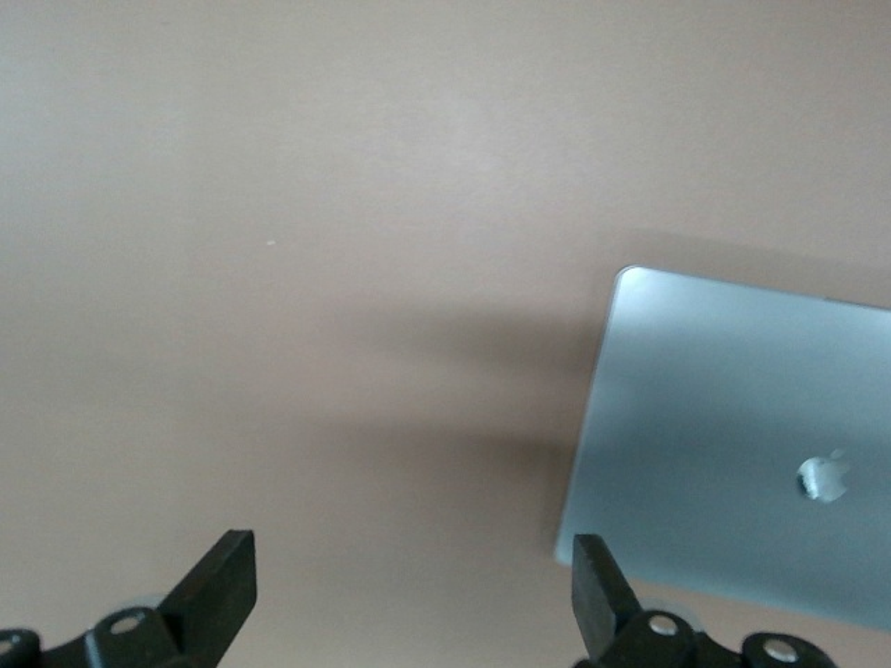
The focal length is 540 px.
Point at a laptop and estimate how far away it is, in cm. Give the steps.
Position in the image: (731, 472)
Edge pixels: (722, 594), (784, 293)
Apparent size = √((784 − 722)² + (594 − 293)²) = 307 px
Real size ≈ 20.9 cm
Distance = focal length × real size / apparent size = 540 × 20.9 / 307 = 36.8 cm
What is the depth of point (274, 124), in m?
0.345
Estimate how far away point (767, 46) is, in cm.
30.6
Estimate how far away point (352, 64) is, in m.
0.333
